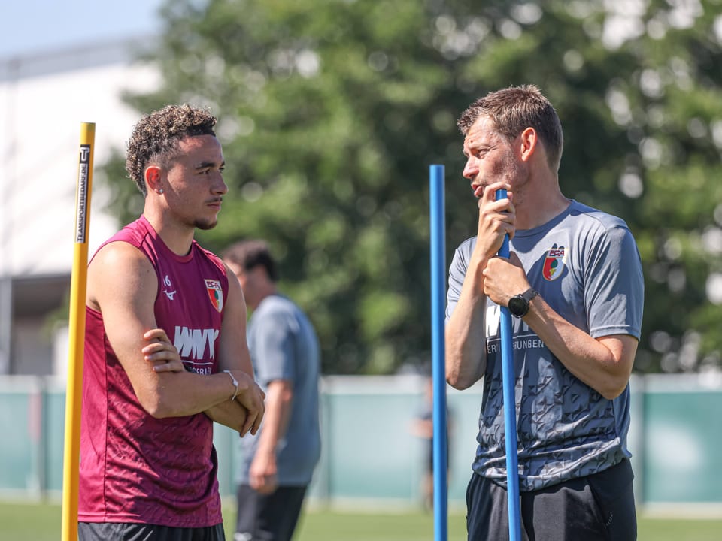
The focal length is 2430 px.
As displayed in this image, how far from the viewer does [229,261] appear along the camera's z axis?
49.0ft

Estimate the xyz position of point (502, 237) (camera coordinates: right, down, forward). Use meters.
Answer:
(0.44, -0.10, 7.61)

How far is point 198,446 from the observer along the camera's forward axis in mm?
8156

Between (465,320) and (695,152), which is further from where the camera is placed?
(695,152)

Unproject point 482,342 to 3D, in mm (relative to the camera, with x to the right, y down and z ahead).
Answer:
(398, 235, 7957)

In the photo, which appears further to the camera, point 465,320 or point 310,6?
point 310,6

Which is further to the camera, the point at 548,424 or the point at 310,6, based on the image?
the point at 310,6

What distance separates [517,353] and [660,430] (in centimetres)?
2881

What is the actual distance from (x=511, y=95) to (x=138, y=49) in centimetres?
6117

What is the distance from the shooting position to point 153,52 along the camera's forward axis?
219 feet

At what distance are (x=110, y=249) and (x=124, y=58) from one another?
68.2 metres

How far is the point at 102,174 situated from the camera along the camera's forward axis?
6122cm

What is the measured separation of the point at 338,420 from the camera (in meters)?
40.9

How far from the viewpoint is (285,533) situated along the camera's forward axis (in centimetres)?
1395

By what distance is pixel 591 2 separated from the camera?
176 feet

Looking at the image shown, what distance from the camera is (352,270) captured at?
169ft

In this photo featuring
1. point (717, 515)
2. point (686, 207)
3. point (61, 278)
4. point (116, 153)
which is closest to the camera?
point (717, 515)

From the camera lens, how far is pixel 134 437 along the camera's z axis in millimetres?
7910

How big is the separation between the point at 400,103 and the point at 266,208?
14.0ft

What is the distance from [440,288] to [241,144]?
151 ft

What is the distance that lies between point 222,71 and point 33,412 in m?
19.3

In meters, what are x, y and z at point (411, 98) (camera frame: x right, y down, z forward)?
(1.03, -3.49, 49.16)

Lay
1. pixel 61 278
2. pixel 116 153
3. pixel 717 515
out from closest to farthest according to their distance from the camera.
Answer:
pixel 717 515
pixel 116 153
pixel 61 278
